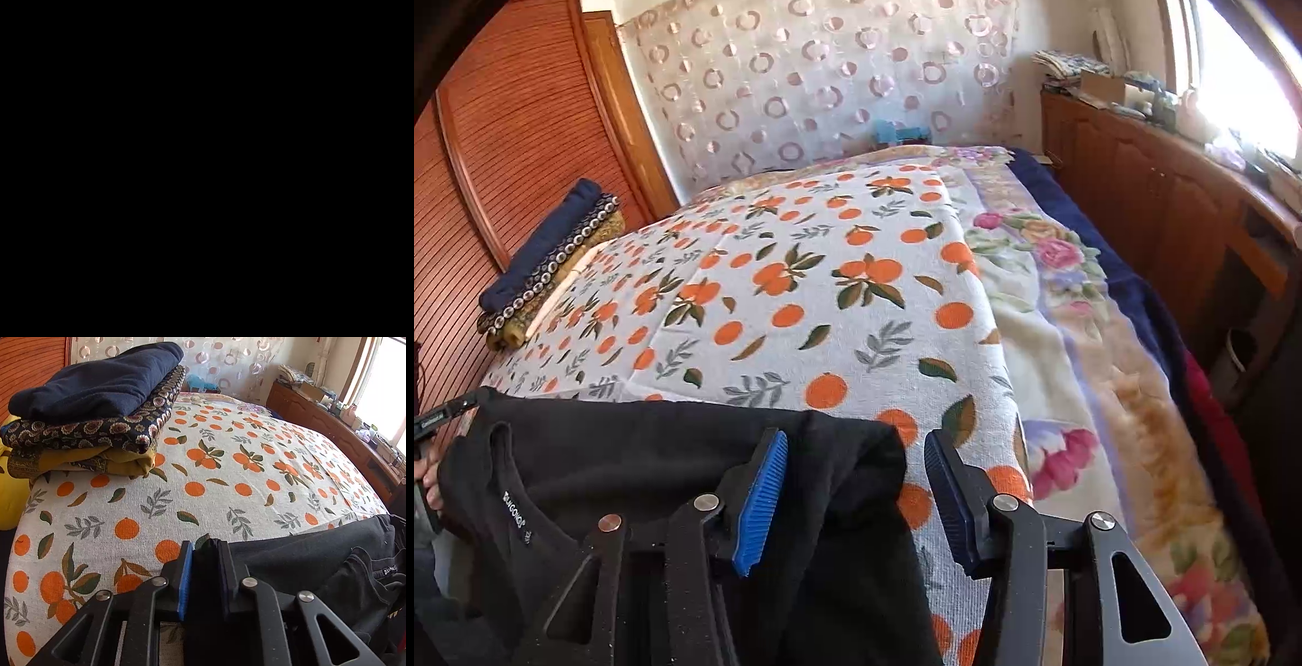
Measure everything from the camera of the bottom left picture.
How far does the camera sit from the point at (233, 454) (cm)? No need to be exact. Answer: The distance between the lens and the point at (233, 454) is 25 centimetres.
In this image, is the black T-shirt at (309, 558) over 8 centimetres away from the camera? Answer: yes
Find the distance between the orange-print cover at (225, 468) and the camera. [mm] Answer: Looking through the camera, the orange-print cover at (225, 468) is about 222 millimetres away.
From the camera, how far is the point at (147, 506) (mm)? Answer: Measured from the camera, the point at (147, 506) is 163 millimetres away.
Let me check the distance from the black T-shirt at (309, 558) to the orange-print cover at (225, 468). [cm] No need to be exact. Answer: The vector from the black T-shirt at (309, 558) to the orange-print cover at (225, 468) has a length of 14 centimetres.
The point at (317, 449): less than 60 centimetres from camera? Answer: yes
